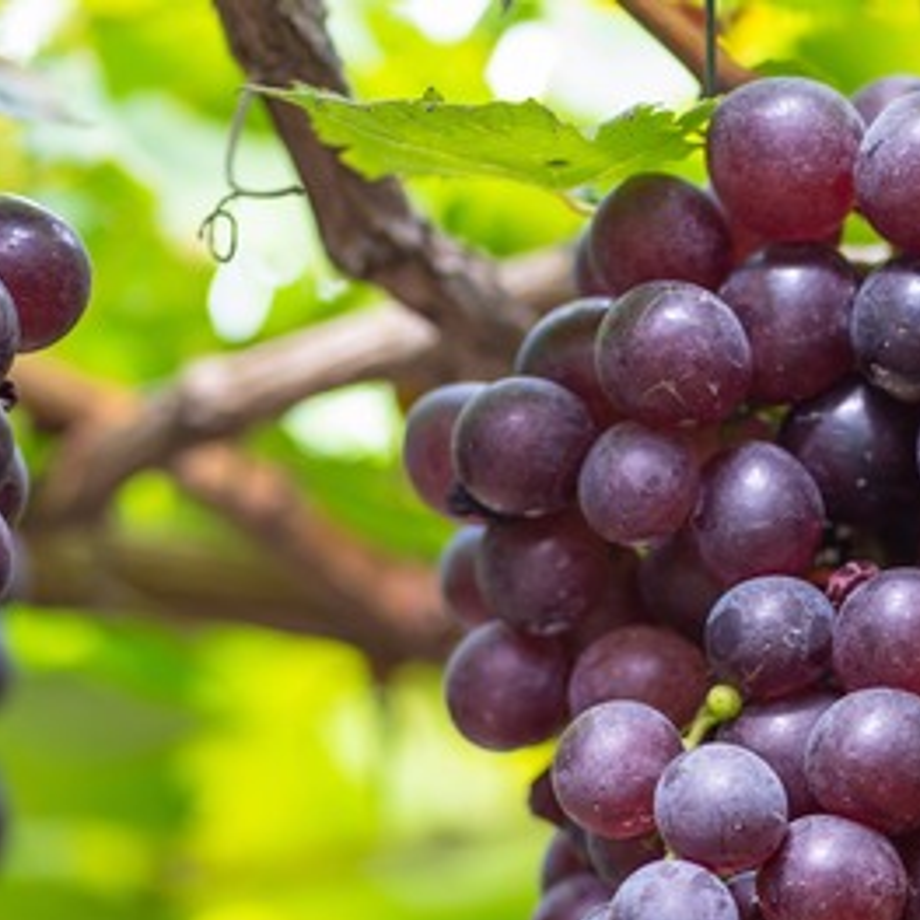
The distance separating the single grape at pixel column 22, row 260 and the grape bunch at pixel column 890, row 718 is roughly 13 cm.
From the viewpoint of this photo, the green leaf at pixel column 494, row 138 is 60 cm away.
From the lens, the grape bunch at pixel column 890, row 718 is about 56 cm away.
